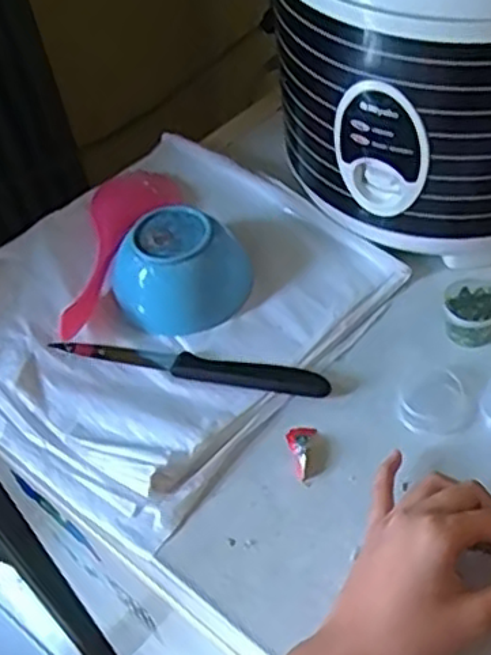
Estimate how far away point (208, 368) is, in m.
0.537
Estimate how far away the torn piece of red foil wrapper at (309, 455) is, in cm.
49.6
